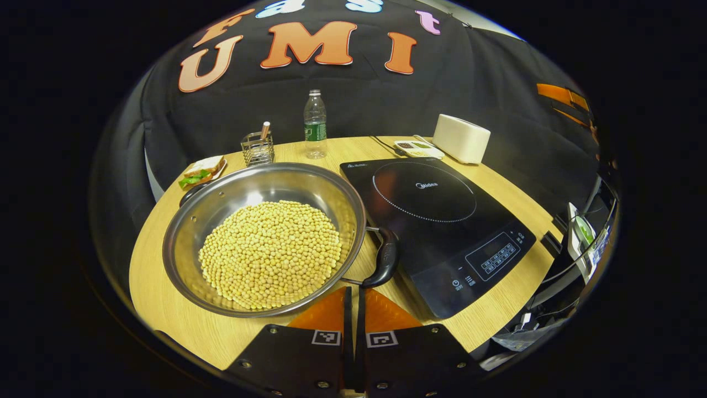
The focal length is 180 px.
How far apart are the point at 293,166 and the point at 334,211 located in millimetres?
116

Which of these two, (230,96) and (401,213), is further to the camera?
(230,96)

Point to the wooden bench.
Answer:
[165, 298]

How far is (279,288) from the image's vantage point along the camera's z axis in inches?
6.38

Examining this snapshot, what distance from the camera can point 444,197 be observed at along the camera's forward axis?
0.904 feet

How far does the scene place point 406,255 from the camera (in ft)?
0.609

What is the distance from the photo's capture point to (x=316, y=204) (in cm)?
27.5

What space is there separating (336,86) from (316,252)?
2.350 feet

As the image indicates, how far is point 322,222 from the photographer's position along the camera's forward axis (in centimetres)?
24.9

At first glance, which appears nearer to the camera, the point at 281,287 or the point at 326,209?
the point at 281,287

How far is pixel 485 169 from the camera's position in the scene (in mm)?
502

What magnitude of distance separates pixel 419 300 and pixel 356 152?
0.481 metres

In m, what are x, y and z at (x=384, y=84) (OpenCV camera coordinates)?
(0.140, -0.593, 0.615)

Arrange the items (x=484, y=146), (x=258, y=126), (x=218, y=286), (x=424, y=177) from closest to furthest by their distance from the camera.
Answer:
(x=218, y=286)
(x=424, y=177)
(x=484, y=146)
(x=258, y=126)

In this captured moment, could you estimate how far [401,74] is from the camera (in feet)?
1.934

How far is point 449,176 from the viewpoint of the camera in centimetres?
33.8

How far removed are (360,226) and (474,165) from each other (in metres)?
0.574

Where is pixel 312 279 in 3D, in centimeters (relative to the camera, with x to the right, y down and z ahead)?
(-4.5, 9.8, 17.5)
